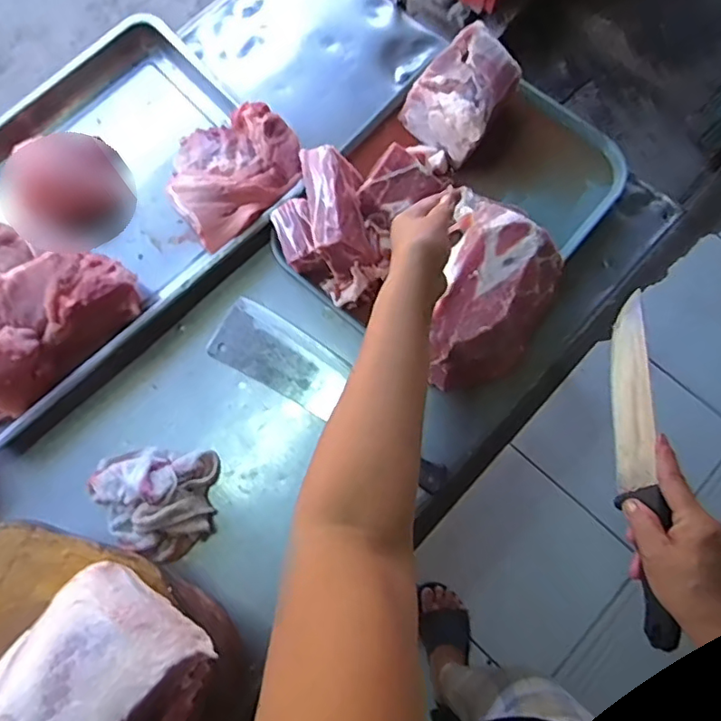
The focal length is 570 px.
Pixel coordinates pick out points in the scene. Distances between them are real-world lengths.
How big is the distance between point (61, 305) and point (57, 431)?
0.545ft

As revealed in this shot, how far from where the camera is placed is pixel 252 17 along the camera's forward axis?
0.896 m

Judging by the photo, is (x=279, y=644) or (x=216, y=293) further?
(x=216, y=293)

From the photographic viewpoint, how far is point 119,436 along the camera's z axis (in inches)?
29.53

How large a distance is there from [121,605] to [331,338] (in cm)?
39.6

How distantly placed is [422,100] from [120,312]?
49.0 cm

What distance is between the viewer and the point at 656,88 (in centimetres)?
172.0

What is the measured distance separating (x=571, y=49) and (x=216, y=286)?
4.775ft

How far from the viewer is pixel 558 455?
1.357 m

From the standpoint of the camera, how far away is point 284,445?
74.0cm

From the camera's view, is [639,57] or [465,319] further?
[639,57]

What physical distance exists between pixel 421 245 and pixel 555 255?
30.4 centimetres

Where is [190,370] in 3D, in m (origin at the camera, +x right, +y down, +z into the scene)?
(-0.231, 0.013, 0.771)

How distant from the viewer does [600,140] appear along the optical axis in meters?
0.812

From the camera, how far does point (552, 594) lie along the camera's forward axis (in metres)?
1.332

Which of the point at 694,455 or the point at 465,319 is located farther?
the point at 694,455

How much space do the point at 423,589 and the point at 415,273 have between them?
1015 millimetres

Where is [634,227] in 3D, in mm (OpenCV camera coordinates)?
(385, -186, 797)

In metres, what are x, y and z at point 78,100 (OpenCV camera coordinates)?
(-0.433, -0.400, 0.872)

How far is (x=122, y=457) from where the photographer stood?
73.1 centimetres

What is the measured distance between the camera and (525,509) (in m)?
1.378

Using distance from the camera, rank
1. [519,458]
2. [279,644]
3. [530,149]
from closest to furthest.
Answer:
[279,644] → [530,149] → [519,458]

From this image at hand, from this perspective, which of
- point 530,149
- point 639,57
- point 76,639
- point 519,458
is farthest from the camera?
point 639,57
